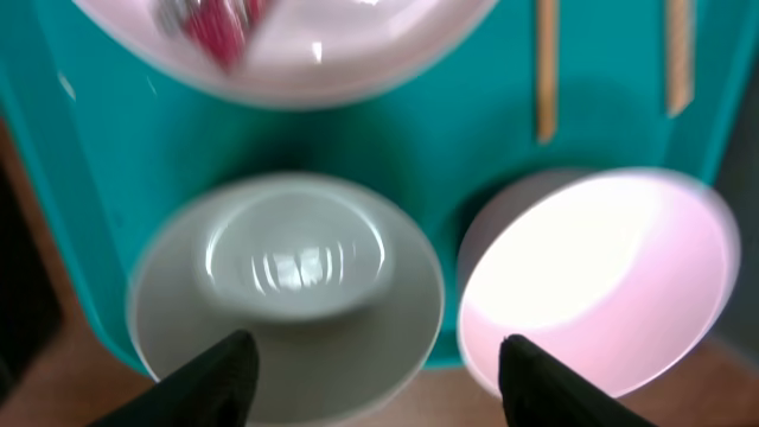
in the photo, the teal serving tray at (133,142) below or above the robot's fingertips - Above
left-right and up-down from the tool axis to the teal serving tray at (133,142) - Left 11.0 cm; up 2.6 cm
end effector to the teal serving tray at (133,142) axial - 9.6 cm
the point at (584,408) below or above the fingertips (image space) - Below
